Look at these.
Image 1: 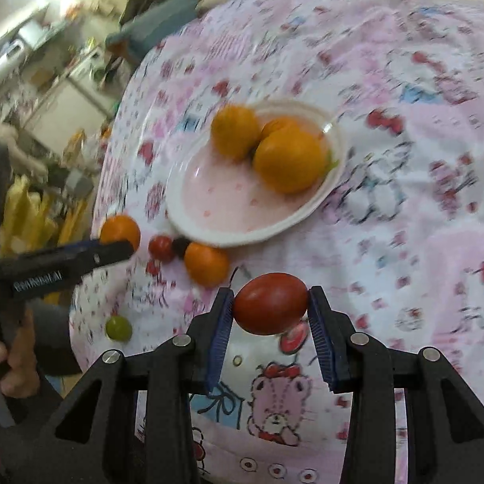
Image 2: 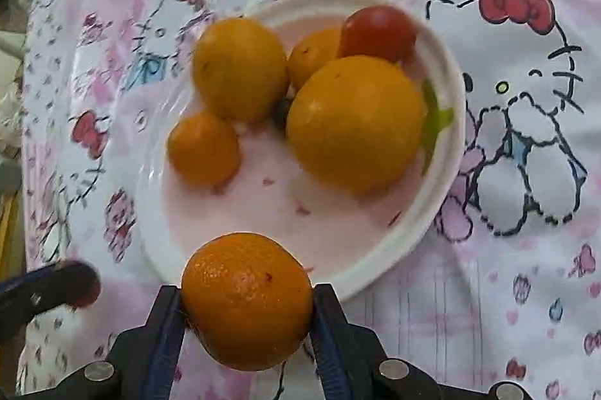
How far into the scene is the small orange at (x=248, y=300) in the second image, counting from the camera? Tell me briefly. Maybe 107 millimetres.
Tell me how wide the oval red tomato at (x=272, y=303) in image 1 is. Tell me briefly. Best guess: 37 millimetres.
